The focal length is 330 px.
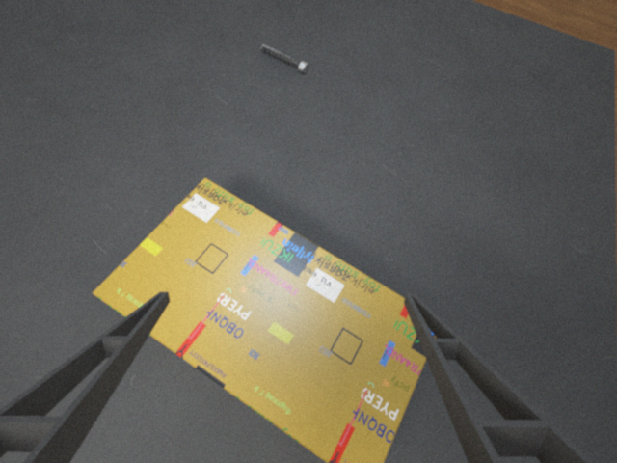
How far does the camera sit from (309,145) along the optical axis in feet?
1.023

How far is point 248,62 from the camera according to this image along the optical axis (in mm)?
355

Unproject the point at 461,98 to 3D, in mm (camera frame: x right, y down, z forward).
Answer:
(166, -144, 363)

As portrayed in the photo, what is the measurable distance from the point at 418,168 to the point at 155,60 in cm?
28.5

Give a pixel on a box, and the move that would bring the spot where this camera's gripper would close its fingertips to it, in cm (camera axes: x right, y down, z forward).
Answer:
(277, 323), offset (-0.9, 2.7, 5.7)

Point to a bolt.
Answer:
[286, 60]

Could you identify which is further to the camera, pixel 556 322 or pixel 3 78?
pixel 3 78

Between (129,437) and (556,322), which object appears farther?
(556,322)

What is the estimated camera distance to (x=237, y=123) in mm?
315

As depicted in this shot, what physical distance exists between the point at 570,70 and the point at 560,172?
171 mm

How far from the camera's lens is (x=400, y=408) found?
0.183 metres

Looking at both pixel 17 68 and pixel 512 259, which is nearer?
pixel 512 259

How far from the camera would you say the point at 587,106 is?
1.241ft

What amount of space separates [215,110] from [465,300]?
0.276 meters

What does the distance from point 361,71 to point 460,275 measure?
0.788 feet

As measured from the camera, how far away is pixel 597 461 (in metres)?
0.217

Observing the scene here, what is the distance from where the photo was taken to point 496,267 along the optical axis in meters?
0.274

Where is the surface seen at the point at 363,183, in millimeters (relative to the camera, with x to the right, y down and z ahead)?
(49, -43, 298)

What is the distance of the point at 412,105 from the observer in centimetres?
35.0
